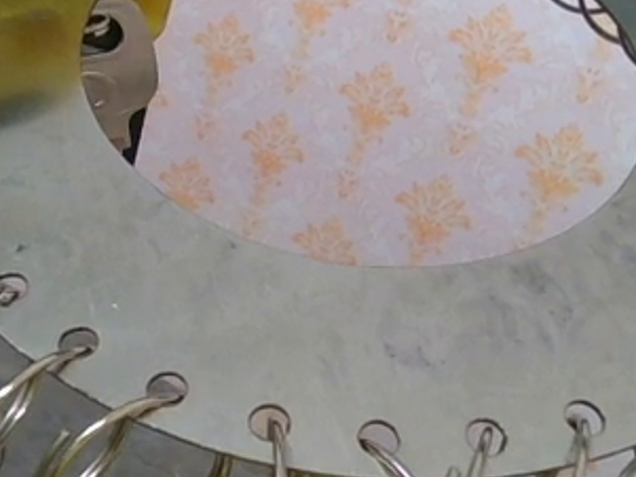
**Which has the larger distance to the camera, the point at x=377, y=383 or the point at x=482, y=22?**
the point at x=482, y=22

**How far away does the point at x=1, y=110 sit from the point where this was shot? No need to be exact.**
about 4 inches

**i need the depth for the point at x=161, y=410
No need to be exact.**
about 3 inches

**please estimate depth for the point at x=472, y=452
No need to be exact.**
about 3 inches

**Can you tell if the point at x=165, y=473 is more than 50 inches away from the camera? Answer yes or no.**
no

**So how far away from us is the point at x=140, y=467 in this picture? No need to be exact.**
about 23 inches

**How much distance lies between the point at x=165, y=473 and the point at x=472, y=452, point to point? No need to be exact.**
about 21 inches

